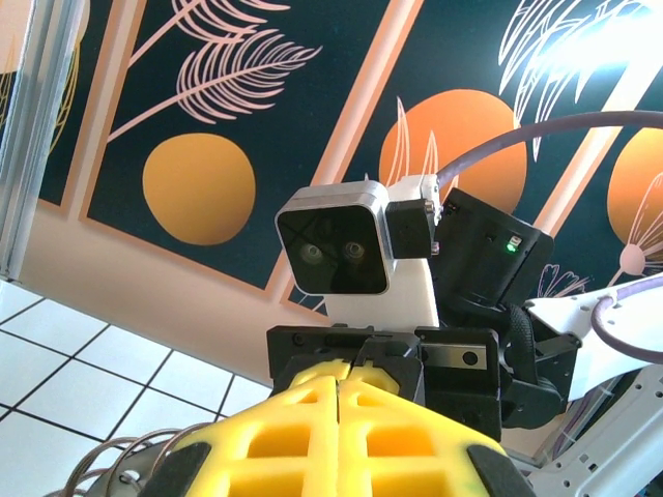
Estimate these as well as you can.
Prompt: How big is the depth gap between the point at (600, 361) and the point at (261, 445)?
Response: Depth-wise, the point at (600, 361) exceeds the point at (261, 445) by 205 mm.

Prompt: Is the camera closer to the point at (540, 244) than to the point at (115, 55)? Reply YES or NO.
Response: YES

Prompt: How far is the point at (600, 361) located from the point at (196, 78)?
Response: Straight-line distance, the point at (600, 361) to the point at (196, 78): 592 mm.

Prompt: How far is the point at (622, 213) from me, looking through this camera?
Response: Along the camera's viewing axis, the point at (622, 213) is 647 mm out.

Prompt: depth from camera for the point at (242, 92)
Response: The distance from the camera to the point at (242, 92) is 598 mm.

